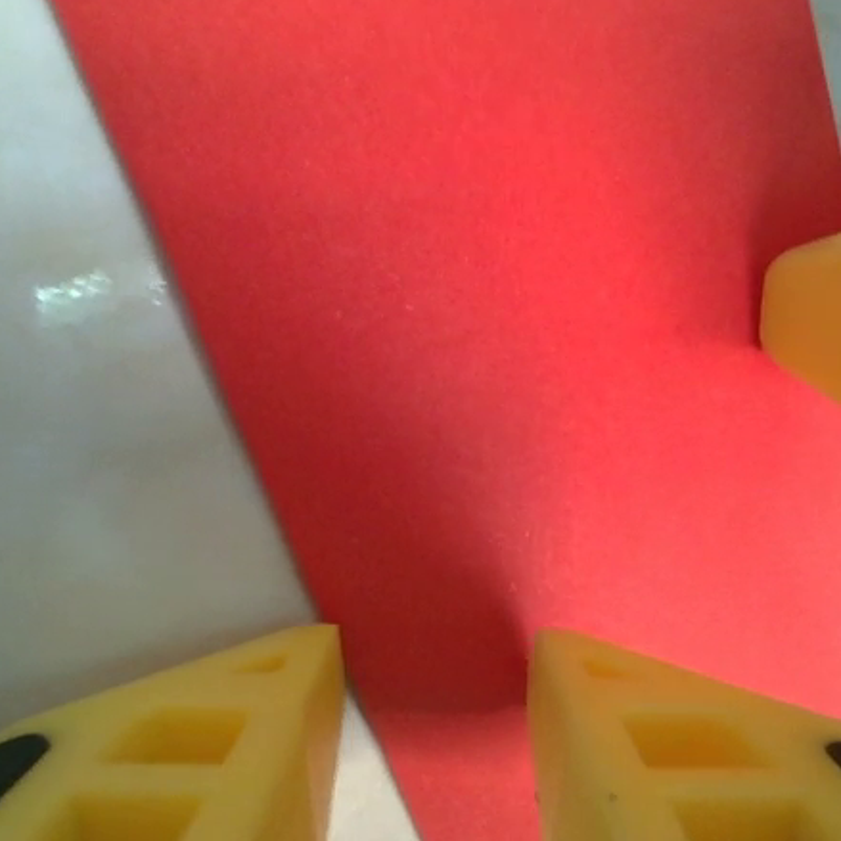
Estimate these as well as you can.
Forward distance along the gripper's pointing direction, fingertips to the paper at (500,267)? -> Around 2.4 cm
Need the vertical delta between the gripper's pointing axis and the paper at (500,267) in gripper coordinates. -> Up by 4.4 cm
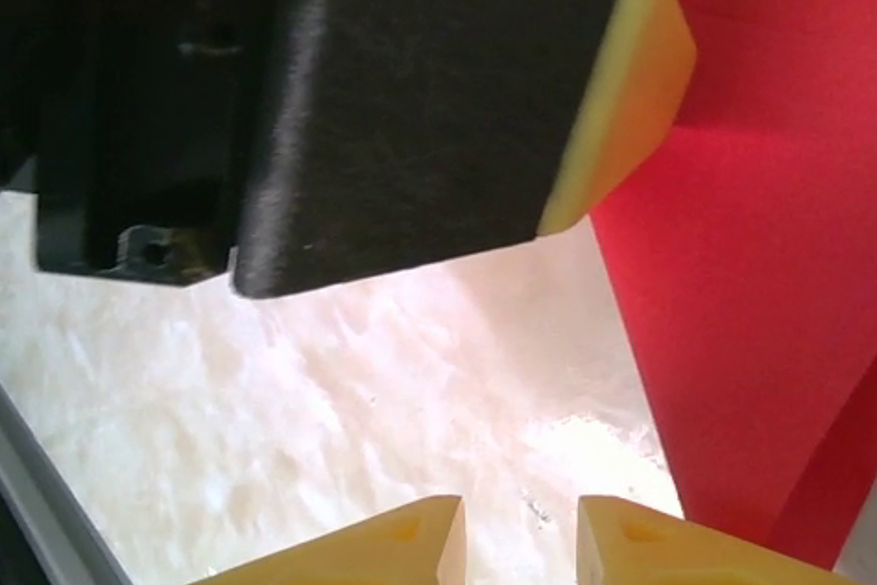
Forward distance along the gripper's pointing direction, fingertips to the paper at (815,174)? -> Around 3.2 cm
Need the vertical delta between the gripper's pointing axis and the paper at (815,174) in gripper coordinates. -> Up by 3.7 cm
